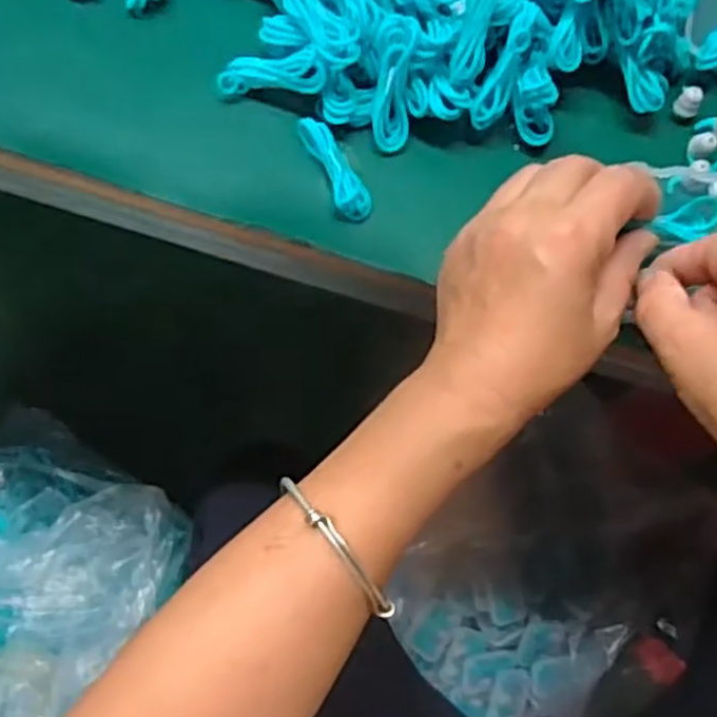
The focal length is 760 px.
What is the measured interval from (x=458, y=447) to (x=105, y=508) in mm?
595

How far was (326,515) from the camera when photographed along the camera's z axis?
0.282 m

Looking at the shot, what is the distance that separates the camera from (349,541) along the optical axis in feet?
0.914

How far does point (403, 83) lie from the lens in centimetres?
36.6

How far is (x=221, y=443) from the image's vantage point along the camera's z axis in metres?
1.260

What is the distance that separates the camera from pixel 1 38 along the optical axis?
0.377 m

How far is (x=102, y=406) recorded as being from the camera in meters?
1.156

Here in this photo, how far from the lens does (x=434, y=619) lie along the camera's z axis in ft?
2.308

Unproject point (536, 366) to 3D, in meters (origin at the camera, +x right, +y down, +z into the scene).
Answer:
(0.070, 0.007, 0.308)

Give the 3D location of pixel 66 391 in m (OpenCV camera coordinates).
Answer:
(-0.432, 0.061, 1.124)

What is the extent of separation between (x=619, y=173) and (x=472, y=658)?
1.674 ft

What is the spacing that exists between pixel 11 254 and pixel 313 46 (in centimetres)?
89.5

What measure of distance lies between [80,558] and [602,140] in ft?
2.153

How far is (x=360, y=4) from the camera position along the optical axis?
0.351 m

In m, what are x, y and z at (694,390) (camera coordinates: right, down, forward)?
(0.128, 0.016, 0.296)

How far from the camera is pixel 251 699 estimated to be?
0.253m

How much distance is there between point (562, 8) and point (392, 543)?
0.838ft
